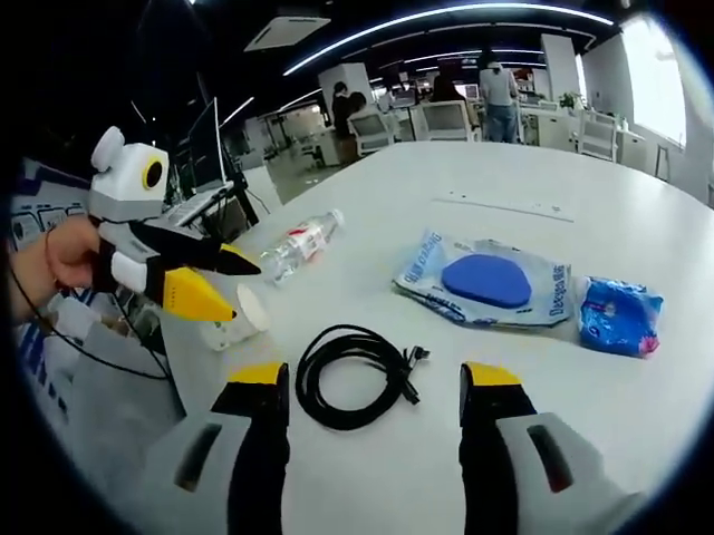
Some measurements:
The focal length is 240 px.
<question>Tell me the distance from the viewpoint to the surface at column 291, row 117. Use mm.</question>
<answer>4544 mm</answer>
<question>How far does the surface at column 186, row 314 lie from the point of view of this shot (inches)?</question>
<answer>4.2 in</answer>
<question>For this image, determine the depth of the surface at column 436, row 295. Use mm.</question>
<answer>256 mm</answer>
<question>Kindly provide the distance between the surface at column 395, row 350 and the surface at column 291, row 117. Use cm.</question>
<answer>580.7 cm</answer>
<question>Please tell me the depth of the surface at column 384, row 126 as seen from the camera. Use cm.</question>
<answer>239.5 cm</answer>
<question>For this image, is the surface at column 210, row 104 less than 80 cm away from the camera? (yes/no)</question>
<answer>yes</answer>
